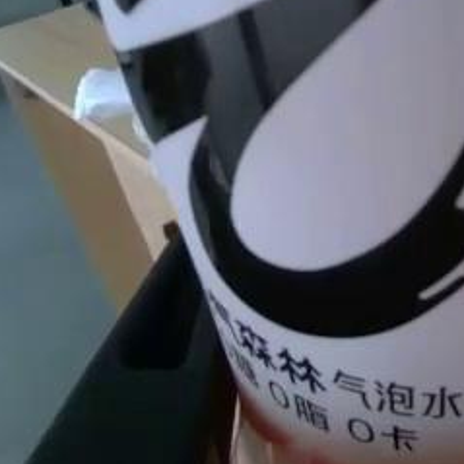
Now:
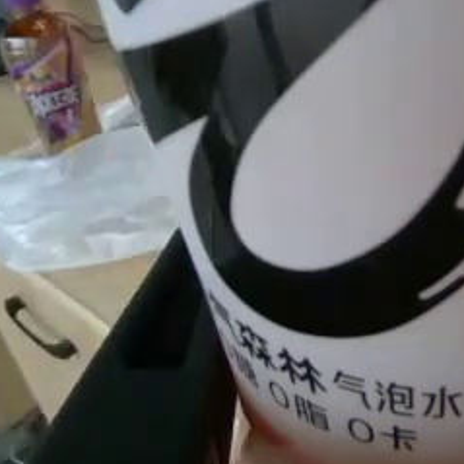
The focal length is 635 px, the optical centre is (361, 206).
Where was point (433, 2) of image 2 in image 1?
moved
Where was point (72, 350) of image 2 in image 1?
hidden
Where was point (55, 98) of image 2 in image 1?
hidden
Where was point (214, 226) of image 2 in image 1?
on the gripper
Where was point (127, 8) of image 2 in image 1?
on the gripper
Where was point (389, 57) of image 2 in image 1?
moved
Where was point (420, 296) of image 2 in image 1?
on the gripper
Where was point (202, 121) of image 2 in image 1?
on the gripper
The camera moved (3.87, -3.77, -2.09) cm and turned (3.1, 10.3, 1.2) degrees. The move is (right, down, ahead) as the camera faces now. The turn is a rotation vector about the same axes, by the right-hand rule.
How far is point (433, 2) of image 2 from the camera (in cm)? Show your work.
In image 1: it moved, so can't triangulate
Depth by eye ~ 4.5 cm
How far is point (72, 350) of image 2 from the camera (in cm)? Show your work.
In image 1: hidden, so can't triangulate
Depth by eye ~ 58.4 cm
